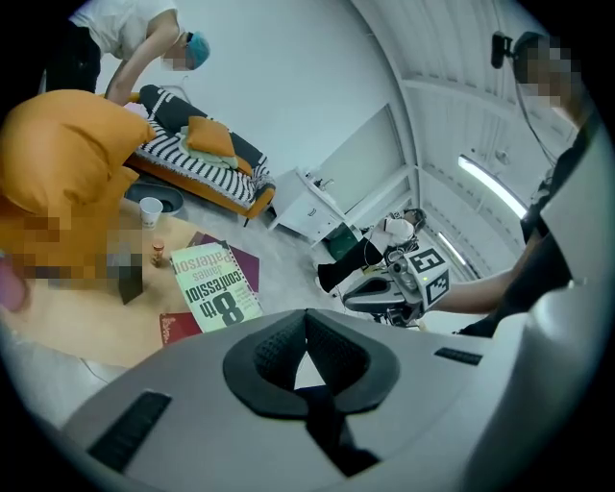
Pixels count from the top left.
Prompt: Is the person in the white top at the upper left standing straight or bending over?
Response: The person in the white top is bending over.

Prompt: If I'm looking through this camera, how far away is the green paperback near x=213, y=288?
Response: Close to 0.32m.

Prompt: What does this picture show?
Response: A fisheye view past a gripper's dark jaws shows a table with books and a cup, a sofa with a striped cover, and people in a bright white room.

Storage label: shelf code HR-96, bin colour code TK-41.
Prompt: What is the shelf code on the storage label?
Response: The shelf code is HR-96.

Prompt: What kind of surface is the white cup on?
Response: The white cup is on a light tan, wood-coloured tabletop.

